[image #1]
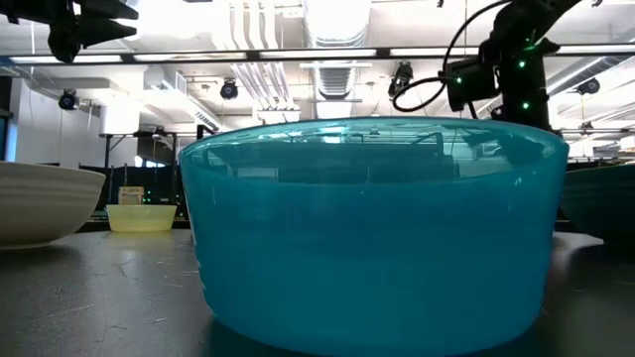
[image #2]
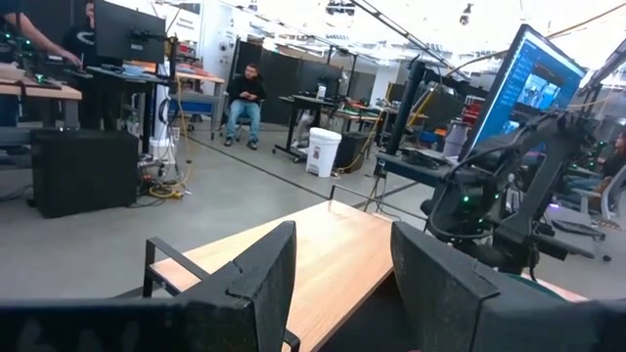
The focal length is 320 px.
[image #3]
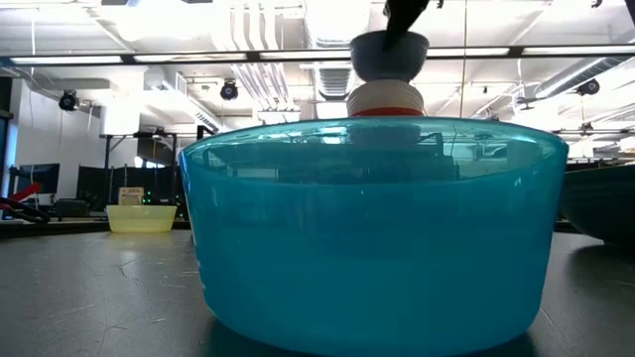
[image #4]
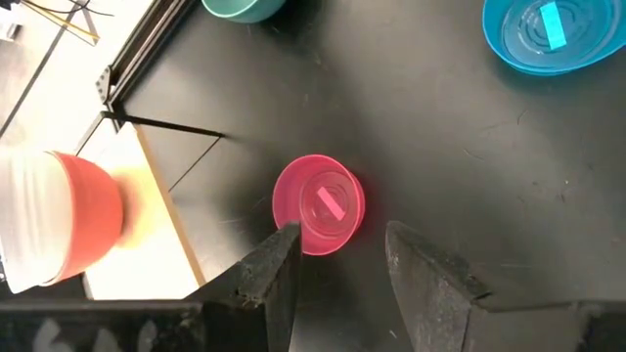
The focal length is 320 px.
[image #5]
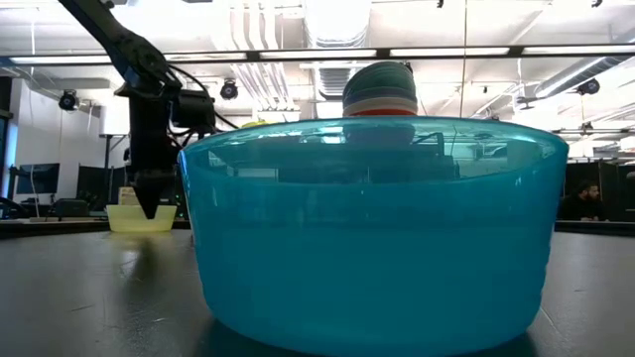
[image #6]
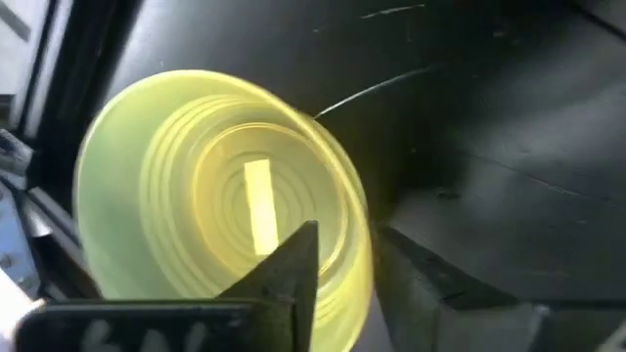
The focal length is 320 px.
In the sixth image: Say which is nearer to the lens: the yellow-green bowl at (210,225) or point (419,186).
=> Point (419,186)
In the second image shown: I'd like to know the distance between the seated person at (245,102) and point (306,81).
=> 3.3 feet
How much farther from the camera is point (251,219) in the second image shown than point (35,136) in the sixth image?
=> 8.2 feet
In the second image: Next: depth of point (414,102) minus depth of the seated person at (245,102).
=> -10.8 feet
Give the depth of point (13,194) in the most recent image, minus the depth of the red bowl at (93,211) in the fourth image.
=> -0.5 feet
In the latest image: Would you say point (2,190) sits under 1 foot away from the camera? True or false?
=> True
